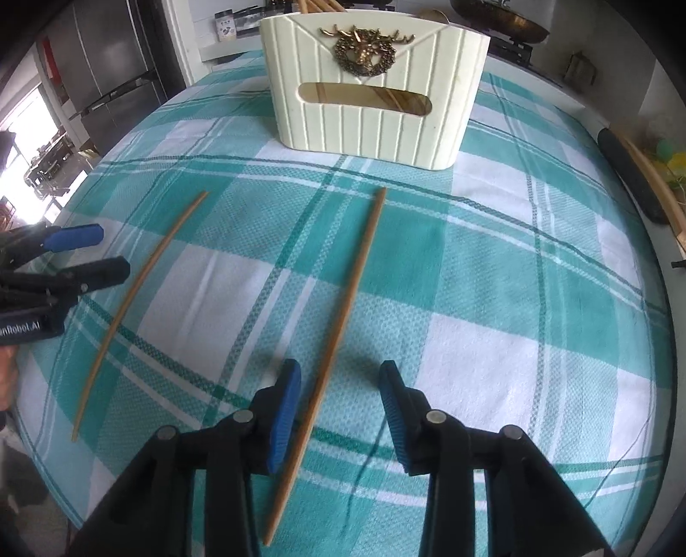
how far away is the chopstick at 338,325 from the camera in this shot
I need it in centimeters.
13.8 centimeters.
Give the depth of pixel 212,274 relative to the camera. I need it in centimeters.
15.3 centimeters.
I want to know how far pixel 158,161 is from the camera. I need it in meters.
0.222 meters.
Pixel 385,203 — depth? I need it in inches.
6.8 inches.
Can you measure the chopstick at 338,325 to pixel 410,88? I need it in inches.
6.3 inches.
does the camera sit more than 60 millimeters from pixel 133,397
Yes.
